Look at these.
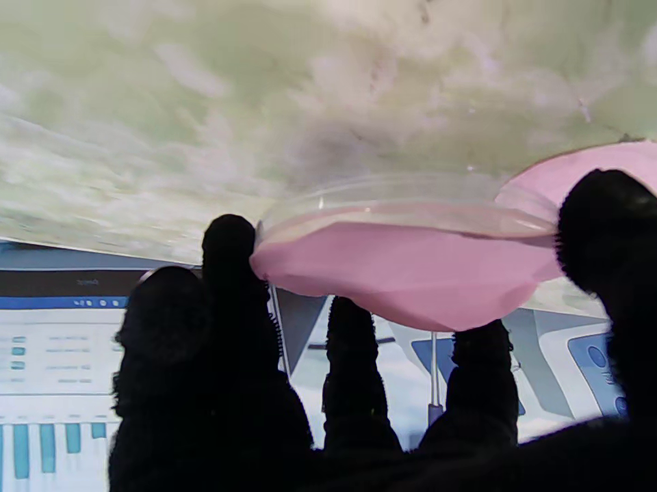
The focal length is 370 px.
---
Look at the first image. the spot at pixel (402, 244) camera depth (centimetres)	8.9
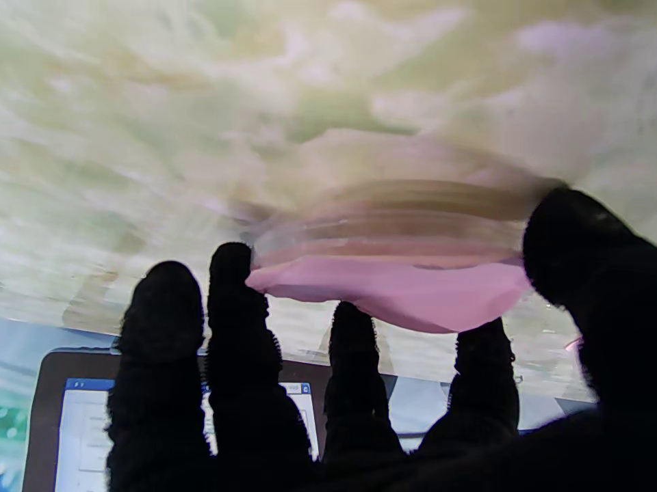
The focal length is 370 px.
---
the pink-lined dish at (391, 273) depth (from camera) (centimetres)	10.2
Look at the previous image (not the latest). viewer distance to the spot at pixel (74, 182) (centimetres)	22.9
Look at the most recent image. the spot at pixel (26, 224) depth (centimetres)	16.2
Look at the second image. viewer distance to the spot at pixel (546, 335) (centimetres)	20.6
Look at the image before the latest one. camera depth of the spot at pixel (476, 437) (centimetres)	10.4
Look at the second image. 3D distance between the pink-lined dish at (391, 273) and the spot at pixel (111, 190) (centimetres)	9.4
